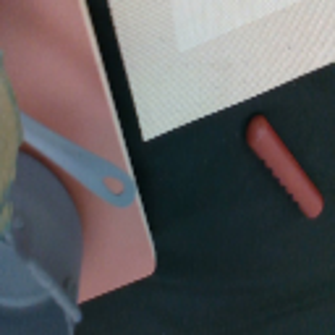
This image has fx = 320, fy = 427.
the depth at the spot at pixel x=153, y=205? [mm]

278 mm

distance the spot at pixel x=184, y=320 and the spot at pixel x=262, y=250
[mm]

100 mm

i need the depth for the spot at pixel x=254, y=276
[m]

0.308 m

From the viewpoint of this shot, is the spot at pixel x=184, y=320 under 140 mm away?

nope

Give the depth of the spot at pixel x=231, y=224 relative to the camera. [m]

0.284 m

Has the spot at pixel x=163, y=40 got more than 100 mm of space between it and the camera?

yep

